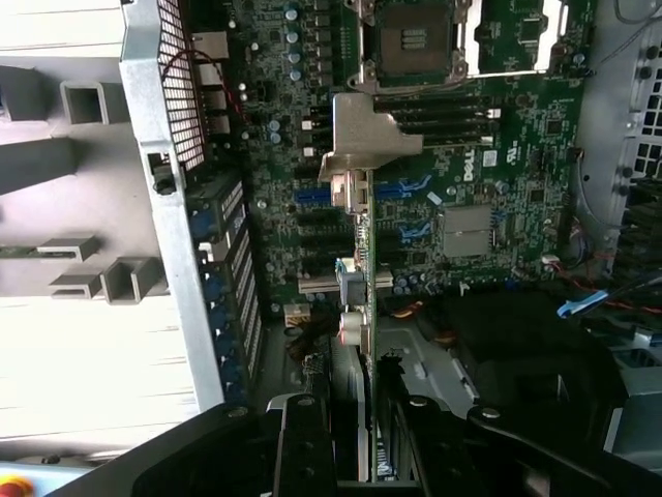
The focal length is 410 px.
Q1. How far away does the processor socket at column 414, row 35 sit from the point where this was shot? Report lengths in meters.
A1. 0.308

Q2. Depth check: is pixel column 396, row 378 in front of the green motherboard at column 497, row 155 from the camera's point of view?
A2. Yes.

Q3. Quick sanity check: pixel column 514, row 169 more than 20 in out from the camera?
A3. No.

